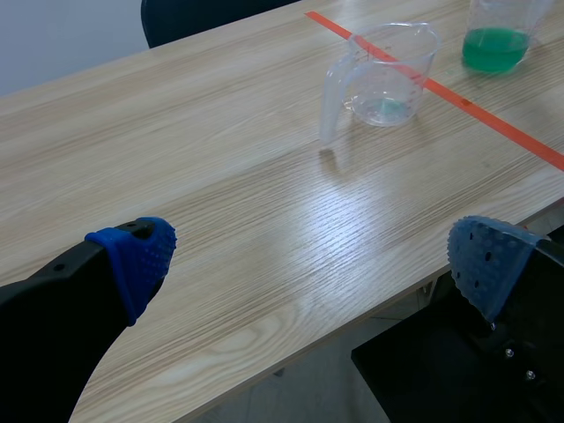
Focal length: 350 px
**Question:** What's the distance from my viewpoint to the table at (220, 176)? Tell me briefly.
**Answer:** 38.1 cm, roughly.

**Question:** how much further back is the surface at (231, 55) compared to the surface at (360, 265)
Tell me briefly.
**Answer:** 27.1 cm behind.

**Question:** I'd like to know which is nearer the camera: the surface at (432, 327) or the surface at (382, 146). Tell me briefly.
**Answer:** The surface at (382, 146).

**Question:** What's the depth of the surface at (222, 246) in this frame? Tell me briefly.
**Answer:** Maybe 32.1 cm.

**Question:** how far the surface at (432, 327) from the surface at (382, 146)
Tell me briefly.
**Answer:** Close to 27.8 cm.

